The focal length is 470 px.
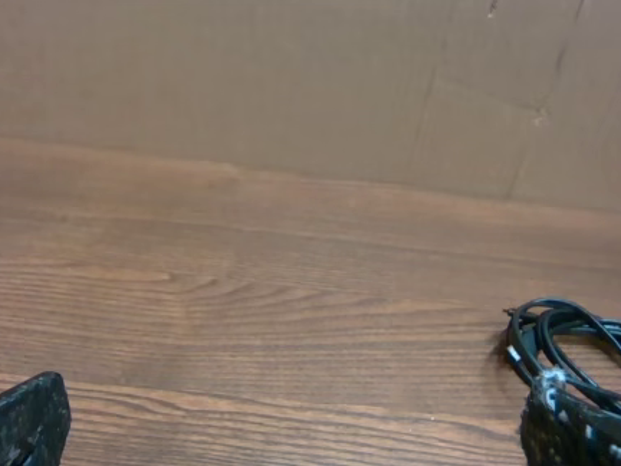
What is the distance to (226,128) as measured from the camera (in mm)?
599

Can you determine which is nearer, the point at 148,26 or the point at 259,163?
the point at 148,26

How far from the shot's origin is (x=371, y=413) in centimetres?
30.1

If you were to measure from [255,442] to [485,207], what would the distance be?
1.463 feet

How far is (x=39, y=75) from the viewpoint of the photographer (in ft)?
1.851

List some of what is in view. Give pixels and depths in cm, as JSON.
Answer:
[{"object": "cardboard wall", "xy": [200, 64], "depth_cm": 56.0}]

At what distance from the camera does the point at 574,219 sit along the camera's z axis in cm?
60.8

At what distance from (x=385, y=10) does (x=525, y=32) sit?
166 mm

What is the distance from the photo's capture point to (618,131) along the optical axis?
60.6cm

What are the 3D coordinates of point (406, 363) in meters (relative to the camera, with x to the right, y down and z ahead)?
(0.070, 0.096, 0.343)

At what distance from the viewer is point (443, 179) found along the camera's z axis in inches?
25.02

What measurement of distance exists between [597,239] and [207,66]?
1.687 feet

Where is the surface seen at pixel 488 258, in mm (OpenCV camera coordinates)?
(186, 26, 492)

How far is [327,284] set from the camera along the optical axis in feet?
1.362

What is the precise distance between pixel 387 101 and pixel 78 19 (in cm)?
37.8

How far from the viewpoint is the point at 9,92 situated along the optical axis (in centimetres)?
57.4

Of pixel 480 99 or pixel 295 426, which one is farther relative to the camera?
pixel 480 99

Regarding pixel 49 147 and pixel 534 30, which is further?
pixel 49 147
